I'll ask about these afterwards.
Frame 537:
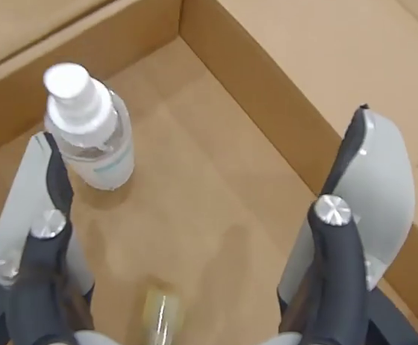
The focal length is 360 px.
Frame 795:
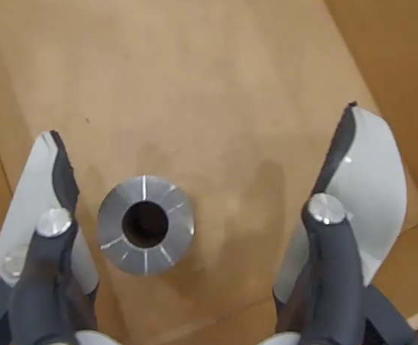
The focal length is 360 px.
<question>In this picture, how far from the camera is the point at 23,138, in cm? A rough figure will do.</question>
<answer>about 18 cm</answer>
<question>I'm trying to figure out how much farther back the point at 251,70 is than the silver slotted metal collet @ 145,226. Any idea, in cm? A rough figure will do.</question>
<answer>about 4 cm</answer>
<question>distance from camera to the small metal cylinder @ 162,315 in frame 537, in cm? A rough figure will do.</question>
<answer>about 24 cm</answer>
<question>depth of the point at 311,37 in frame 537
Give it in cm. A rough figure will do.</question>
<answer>about 24 cm</answer>
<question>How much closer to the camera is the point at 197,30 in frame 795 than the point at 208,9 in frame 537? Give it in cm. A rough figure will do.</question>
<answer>4 cm</answer>
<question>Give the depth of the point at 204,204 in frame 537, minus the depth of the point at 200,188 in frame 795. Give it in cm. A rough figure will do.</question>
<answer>7 cm</answer>
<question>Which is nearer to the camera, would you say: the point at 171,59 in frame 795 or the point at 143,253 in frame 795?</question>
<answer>the point at 143,253 in frame 795</answer>
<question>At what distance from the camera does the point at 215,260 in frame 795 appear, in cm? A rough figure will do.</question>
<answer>about 19 cm</answer>
